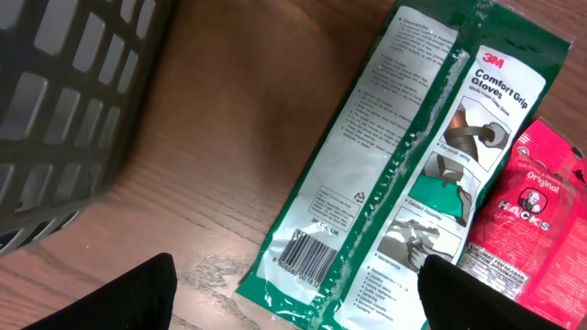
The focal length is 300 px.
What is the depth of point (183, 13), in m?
0.240
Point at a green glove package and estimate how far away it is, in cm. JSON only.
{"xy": [459, 71], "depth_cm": 22.6}
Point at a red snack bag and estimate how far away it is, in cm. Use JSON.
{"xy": [525, 257], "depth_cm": 21.0}
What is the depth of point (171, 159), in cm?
23.6
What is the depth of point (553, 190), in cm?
21.3
